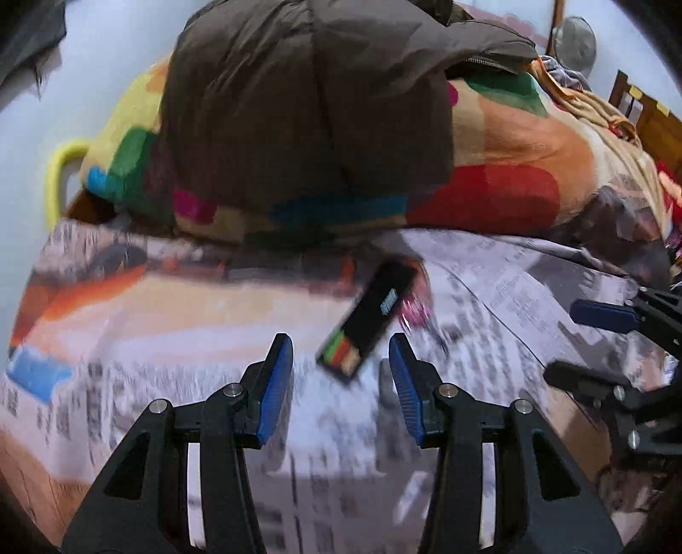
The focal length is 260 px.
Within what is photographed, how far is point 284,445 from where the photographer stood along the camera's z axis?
4.44 inches

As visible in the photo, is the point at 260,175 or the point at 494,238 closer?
the point at 260,175

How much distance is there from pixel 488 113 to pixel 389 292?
195 millimetres

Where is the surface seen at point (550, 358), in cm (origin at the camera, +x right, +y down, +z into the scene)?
(14.0, 5.6, 12.7)

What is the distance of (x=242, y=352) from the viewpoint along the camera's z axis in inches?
5.59

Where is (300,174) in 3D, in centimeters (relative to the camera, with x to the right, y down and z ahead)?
(-2.2, -5.3, 13.1)

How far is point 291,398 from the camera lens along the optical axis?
0.127 m

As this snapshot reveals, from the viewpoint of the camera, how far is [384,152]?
0.114m

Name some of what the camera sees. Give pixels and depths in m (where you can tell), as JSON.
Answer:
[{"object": "brown puffer jacket", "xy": [307, 94], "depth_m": 0.092}, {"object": "yellow curved bar", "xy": [54, 177]}, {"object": "flat black wrapper", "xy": [370, 318], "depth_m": 0.144}, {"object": "newspaper-print bedsheet", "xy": [179, 324], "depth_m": 0.152}]

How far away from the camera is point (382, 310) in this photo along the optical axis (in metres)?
0.147

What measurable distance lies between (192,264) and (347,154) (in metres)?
0.143

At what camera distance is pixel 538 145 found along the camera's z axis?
0.632 ft

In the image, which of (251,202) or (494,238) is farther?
(494,238)

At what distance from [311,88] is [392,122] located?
0.038m

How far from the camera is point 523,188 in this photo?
203 millimetres

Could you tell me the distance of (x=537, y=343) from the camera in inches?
5.24

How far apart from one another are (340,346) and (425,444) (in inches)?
3.08
